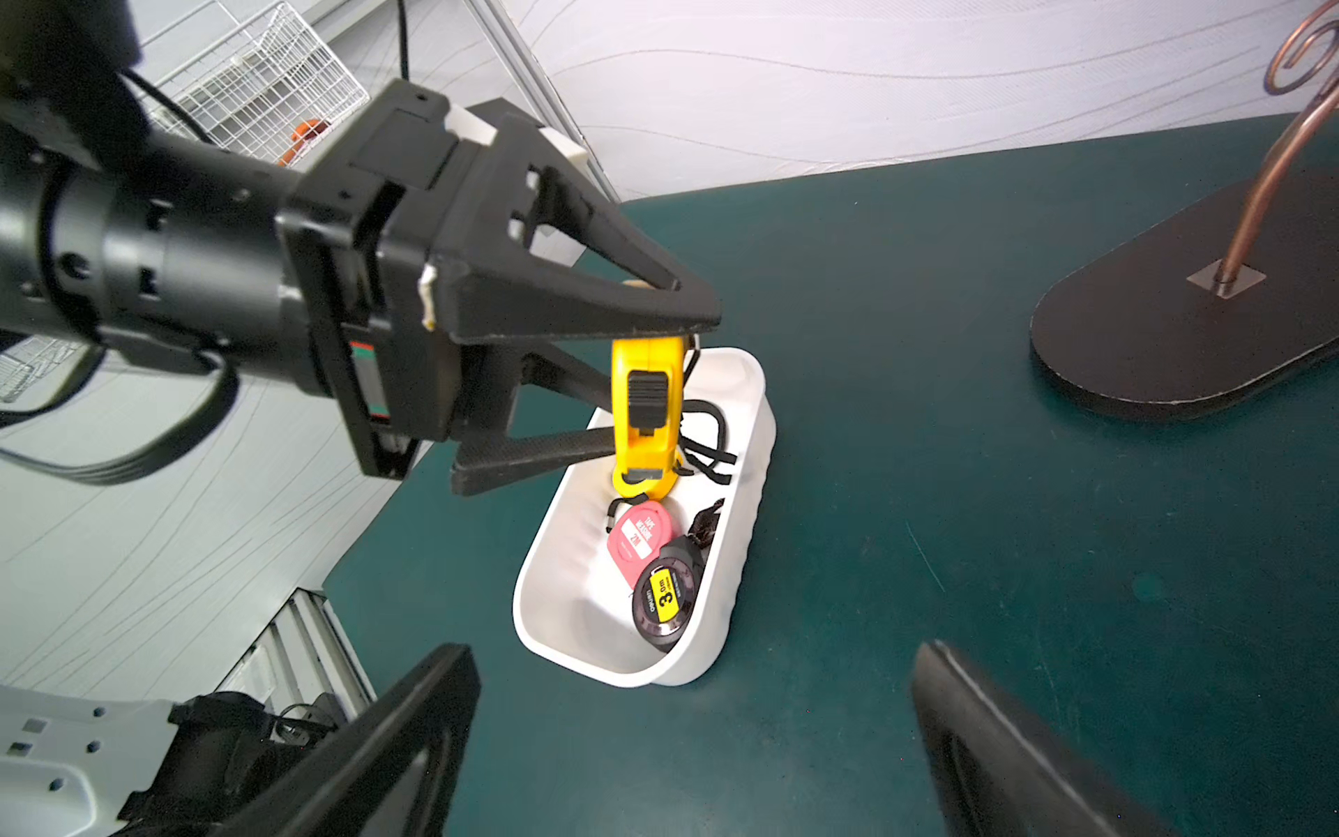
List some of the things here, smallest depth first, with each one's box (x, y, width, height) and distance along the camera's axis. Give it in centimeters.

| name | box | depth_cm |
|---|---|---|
| white plastic bin | [513, 348, 263, 340] | 38.6 |
| pink tape measure | [607, 499, 67, 90] | 38.8 |

